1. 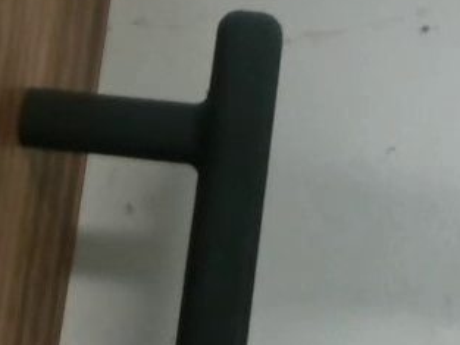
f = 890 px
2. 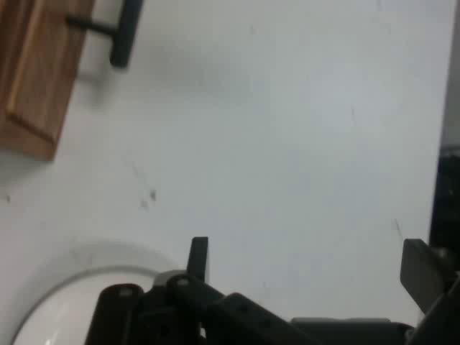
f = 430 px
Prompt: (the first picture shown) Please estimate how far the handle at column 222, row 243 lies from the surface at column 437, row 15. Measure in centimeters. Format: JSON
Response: {"estimate_cm": 12.5}

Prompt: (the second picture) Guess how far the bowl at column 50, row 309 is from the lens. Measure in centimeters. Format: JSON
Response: {"estimate_cm": 39.4}

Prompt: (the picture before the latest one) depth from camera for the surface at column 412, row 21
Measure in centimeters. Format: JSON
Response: {"estimate_cm": 27.6}

